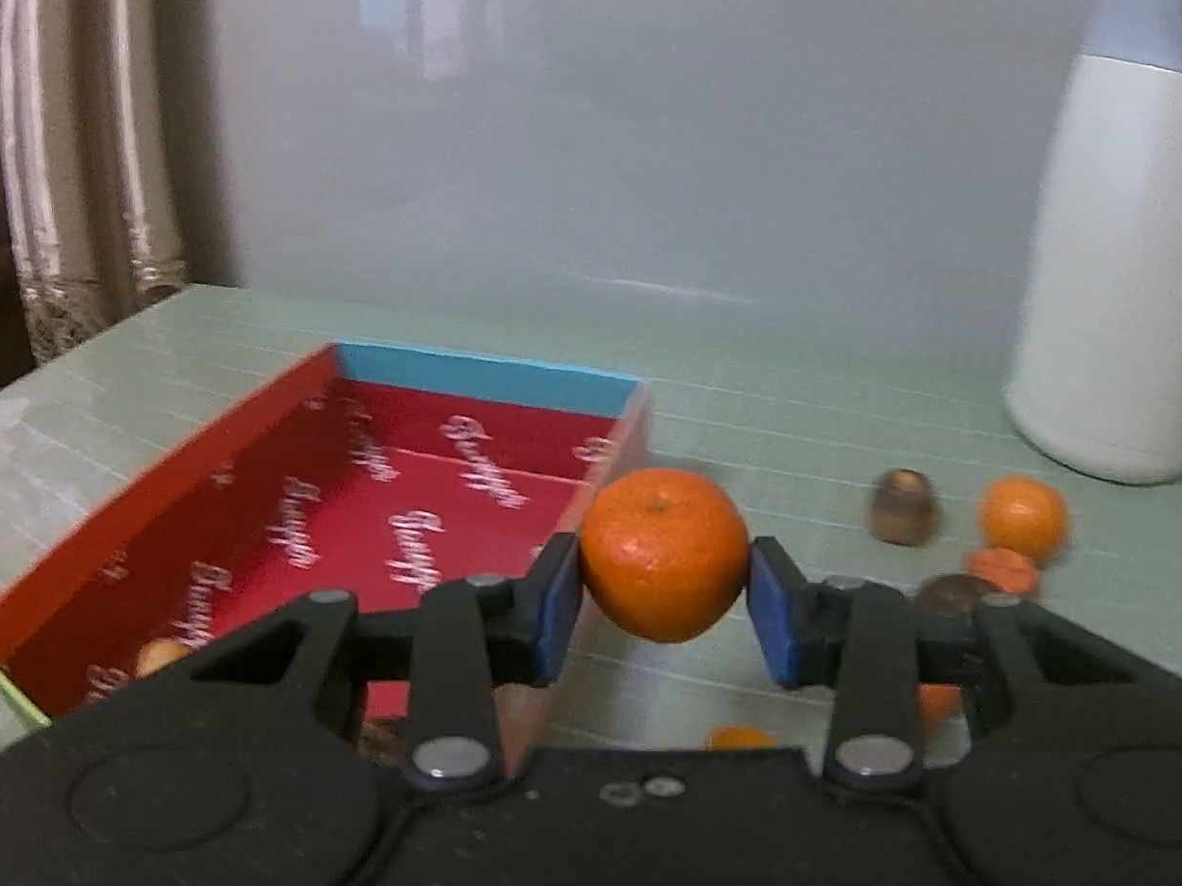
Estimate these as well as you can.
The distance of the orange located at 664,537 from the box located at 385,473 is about 256 mm.
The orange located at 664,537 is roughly 29 mm across.
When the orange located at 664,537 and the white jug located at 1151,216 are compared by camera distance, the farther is the white jug.
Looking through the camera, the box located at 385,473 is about 335 mm away.
